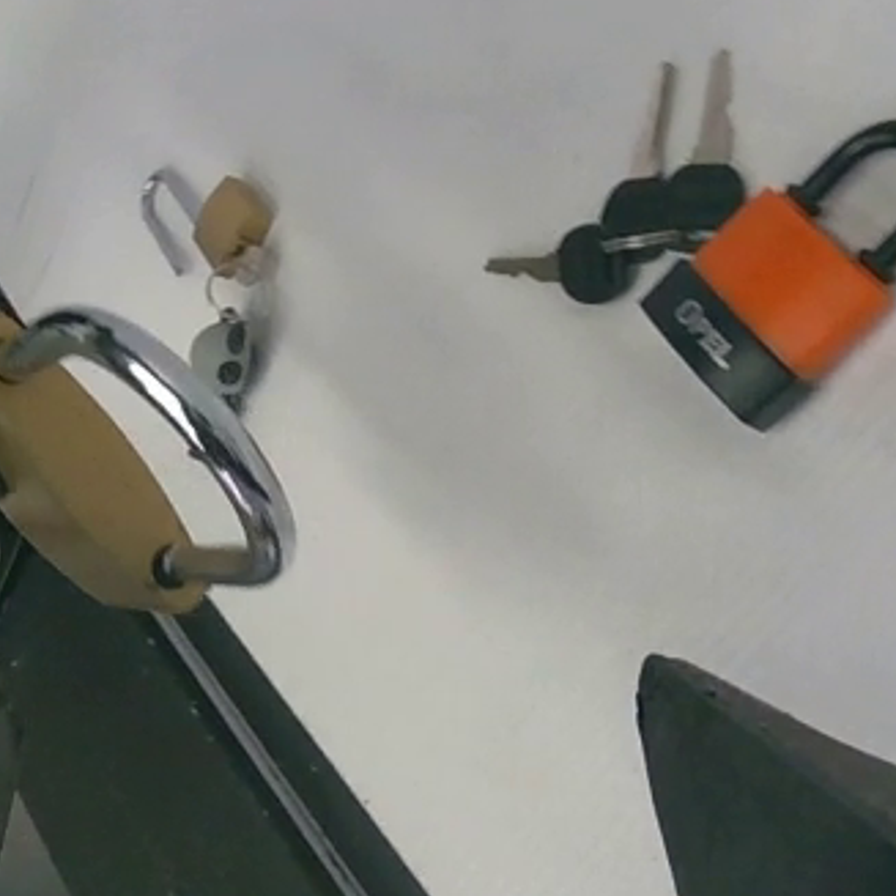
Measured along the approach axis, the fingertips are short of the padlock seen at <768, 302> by 4.9 inches.
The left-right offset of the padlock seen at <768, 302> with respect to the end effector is 4.0 inches right.
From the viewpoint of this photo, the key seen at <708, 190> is 10.9 inches away.
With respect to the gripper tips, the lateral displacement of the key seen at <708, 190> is 3.8 inches right.
